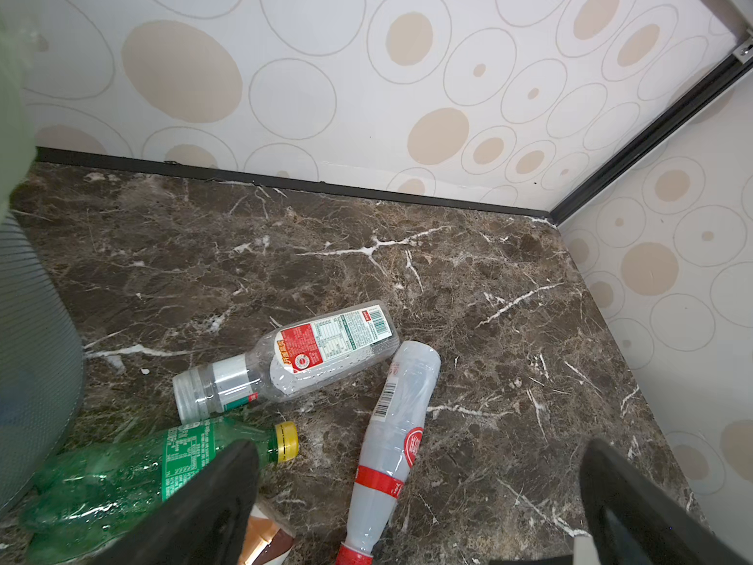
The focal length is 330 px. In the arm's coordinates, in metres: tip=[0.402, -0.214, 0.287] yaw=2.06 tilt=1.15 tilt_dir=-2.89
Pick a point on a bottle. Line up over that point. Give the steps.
Bottle: pixel (398, 418)
Where the gripper would land: (275, 503)
Offset right in the image ≈ 0.093 m
Offset up in the image ≈ 0.067 m
Image right, in the arm's axes = (cos(yaw), sin(yaw)) = (cos(2.06), sin(2.06)) = (-0.470, 0.883)
Image up, in the arm's axes = (-sin(yaw), cos(yaw)) = (-0.883, -0.470)
Move = offset right × image right + offset up × image up = 0.093 × (-0.470, 0.883) + 0.067 × (-0.883, -0.470) = (-0.103, 0.051) m
New position = tip + move = (0.402, -0.214) + (-0.103, 0.051) = (0.299, -0.163) m
Distance to move = √((-0.103)² + 0.051²) = 0.115 m
Lined up before the move (within 0.02 m)? 0.115 ≥ 0.02, so no
